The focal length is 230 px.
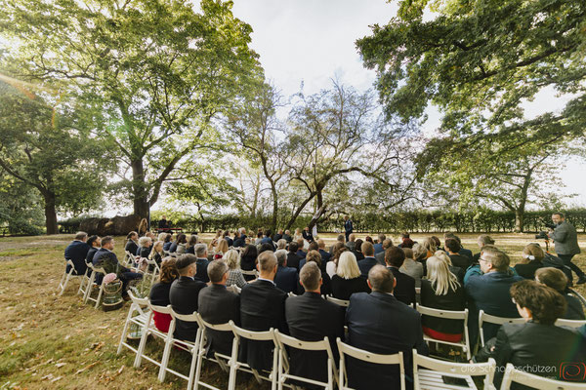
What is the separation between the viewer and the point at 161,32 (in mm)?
12477

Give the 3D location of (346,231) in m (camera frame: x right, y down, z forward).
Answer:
(2.67, 1.84, 11.43)

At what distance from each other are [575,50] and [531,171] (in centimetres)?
2279

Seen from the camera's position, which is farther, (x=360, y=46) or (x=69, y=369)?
(x=360, y=46)

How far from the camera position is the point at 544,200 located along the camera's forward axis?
21.3 meters

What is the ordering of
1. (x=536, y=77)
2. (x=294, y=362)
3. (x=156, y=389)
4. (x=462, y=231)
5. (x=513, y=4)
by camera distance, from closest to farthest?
(x=294, y=362) → (x=156, y=389) → (x=513, y=4) → (x=536, y=77) → (x=462, y=231)

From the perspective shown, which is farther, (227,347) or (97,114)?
(97,114)

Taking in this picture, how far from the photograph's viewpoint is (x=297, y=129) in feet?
39.8

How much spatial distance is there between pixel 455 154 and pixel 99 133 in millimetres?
19692

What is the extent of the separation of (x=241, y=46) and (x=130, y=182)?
439 inches

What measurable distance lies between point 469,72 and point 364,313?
25.4 feet

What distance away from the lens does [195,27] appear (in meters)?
13.0

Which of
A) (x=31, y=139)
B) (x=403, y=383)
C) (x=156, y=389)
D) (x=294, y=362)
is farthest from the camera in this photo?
(x=31, y=139)

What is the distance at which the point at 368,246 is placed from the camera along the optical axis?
432 cm

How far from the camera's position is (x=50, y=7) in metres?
12.3

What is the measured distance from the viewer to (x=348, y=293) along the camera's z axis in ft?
10.4

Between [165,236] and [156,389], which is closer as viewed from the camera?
[156,389]

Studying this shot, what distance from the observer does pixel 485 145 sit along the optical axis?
8.69m

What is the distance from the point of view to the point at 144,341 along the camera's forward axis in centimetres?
299

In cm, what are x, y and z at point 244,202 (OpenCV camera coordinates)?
(-354, 54, 1664)

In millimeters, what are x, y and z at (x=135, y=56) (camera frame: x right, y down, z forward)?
(-8824, -7786, 12727)

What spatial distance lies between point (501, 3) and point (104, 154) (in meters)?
19.5

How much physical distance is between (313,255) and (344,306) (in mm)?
983
